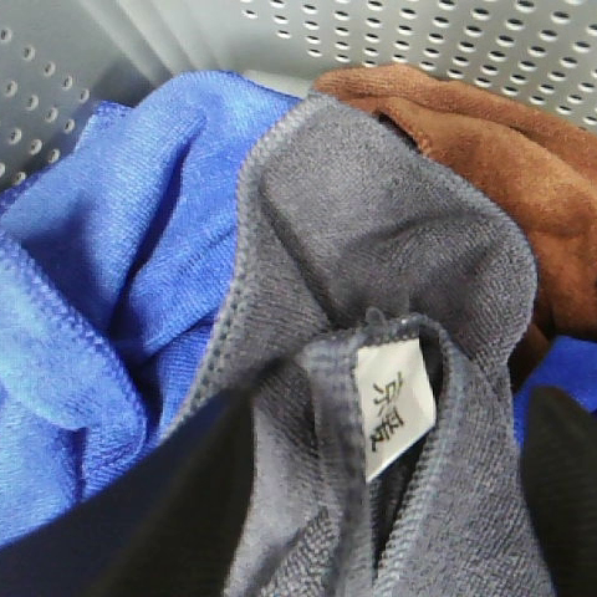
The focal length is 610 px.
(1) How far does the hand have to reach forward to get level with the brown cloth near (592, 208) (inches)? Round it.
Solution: 4 in
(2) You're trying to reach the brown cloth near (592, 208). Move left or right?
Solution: Right
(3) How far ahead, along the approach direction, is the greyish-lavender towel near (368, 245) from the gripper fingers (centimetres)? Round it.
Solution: 6 cm
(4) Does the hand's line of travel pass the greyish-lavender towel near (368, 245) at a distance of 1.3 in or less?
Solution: Yes
